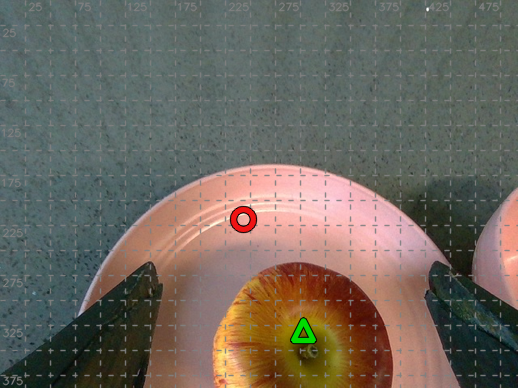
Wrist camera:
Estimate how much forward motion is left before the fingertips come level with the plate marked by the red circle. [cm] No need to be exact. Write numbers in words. Nine centimetres
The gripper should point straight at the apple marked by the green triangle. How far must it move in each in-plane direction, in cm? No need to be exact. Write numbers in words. Right by one centimetre, down by three centimetres
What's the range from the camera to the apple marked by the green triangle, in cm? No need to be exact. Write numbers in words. Twelve centimetres
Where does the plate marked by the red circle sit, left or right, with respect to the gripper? Left
